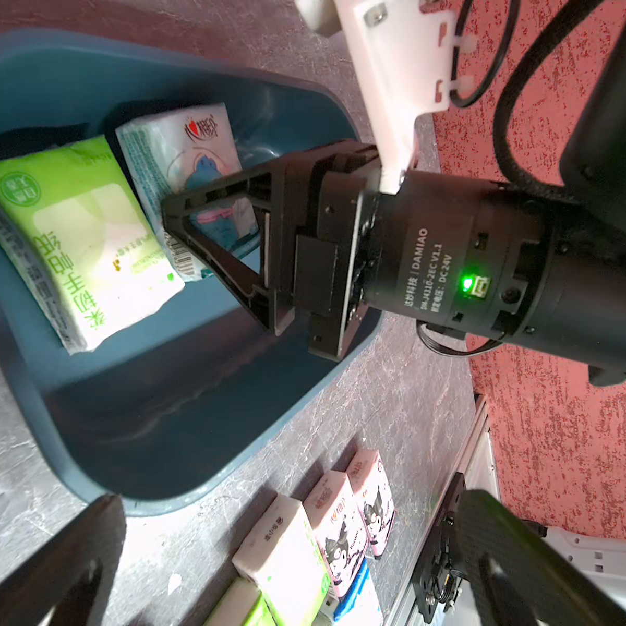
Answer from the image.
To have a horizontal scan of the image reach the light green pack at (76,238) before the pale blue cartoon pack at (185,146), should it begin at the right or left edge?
left
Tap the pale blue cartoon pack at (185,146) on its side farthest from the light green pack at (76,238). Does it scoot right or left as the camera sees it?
left
